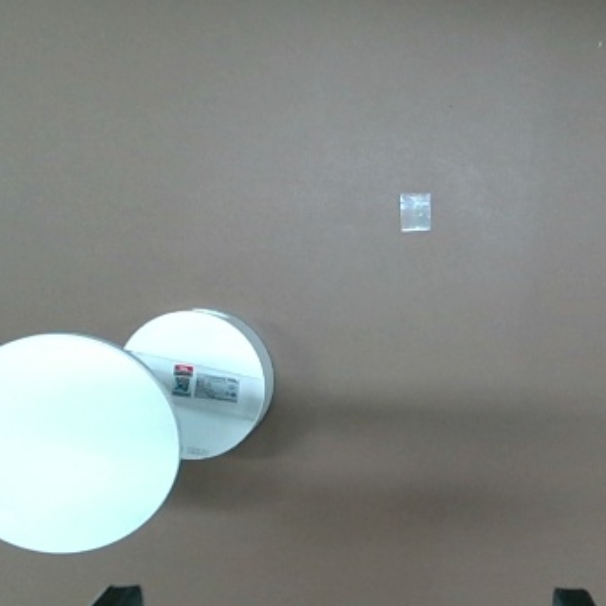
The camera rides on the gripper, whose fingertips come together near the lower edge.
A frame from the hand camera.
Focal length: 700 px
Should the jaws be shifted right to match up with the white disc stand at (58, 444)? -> no
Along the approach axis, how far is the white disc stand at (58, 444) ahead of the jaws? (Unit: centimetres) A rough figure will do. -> About 19 cm, forward only.
